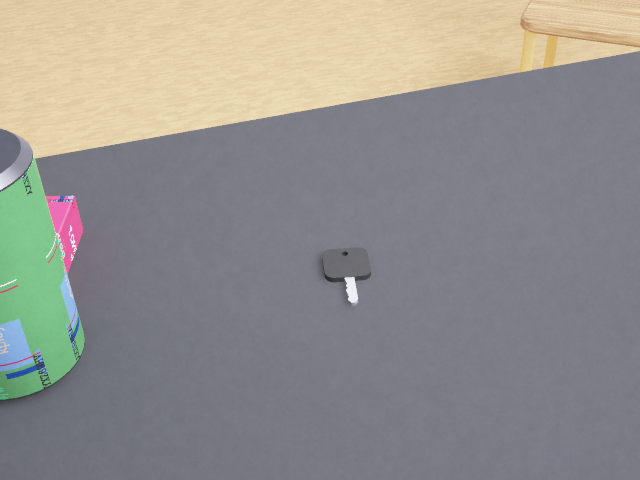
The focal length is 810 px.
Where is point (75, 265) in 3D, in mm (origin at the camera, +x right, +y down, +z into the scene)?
(-147, 15, 485)

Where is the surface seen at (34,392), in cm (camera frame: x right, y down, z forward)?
(-14.1, 7.5, 39.7)

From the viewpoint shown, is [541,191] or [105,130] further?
[105,130]

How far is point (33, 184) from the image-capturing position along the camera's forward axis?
35.6 centimetres

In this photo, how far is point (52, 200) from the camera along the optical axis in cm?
49.2

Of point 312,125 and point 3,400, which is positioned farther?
point 312,125

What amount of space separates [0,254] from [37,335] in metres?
0.05

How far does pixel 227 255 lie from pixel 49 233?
0.440 feet

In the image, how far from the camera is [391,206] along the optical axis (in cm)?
52.5

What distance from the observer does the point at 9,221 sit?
0.35m

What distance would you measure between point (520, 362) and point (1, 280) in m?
0.25

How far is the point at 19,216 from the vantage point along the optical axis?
0.35m

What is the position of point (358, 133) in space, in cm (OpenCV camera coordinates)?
(2.9, -8.0, 60.3)

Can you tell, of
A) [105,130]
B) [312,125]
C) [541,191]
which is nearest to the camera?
[541,191]

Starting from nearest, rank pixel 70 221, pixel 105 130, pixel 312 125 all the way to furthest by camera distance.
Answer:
1. pixel 70 221
2. pixel 312 125
3. pixel 105 130

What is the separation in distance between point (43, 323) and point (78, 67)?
2573mm

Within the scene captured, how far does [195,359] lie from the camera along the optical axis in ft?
1.38

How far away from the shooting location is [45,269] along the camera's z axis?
37.3 cm

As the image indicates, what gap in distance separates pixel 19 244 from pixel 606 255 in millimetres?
326

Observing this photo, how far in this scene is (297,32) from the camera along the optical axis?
2.97 m

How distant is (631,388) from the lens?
39.5 centimetres

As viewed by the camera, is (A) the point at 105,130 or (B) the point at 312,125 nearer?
(B) the point at 312,125

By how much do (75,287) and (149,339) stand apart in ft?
0.22
